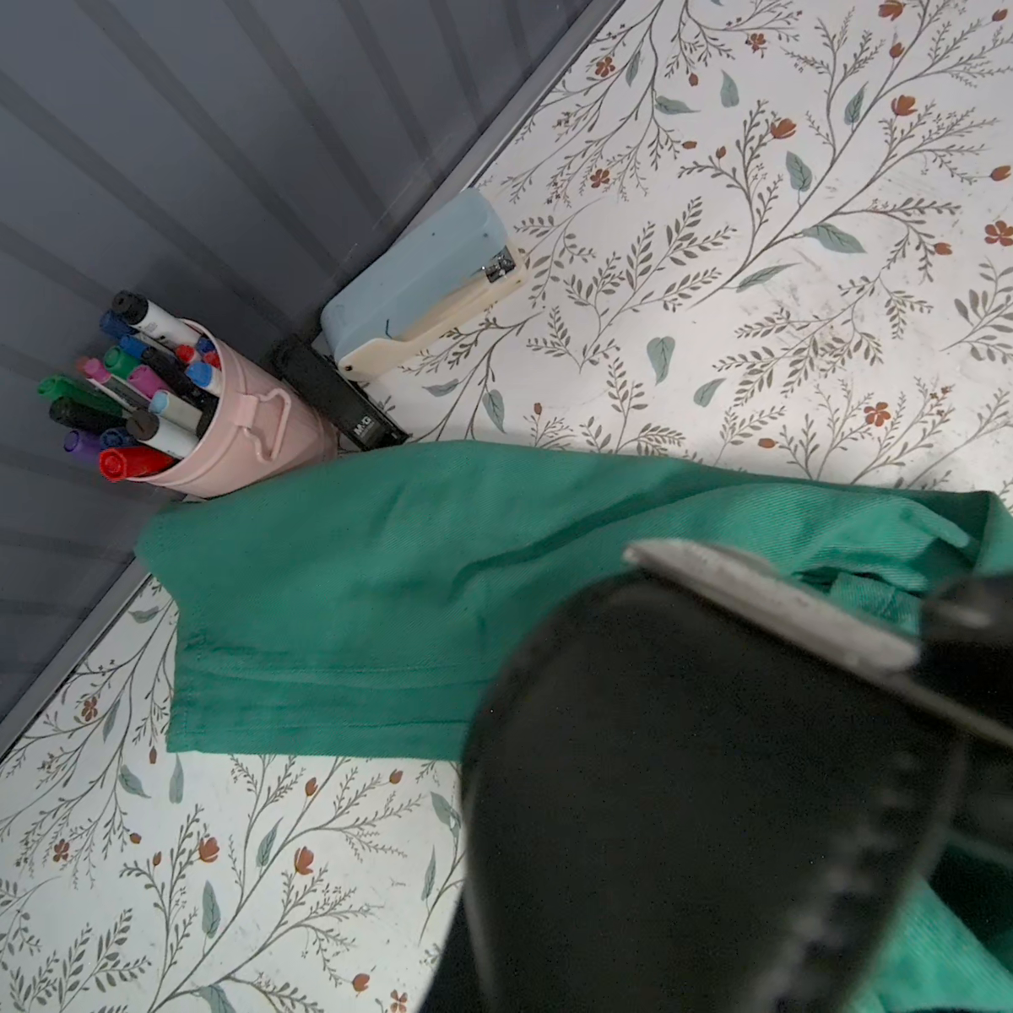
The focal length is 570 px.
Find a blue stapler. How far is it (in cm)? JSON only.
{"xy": [450, 268], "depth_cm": 37.7}
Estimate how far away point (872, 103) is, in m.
0.382
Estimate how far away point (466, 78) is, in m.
0.436
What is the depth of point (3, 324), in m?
0.315
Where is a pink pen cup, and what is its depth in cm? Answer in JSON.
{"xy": [270, 434], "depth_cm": 35.5}
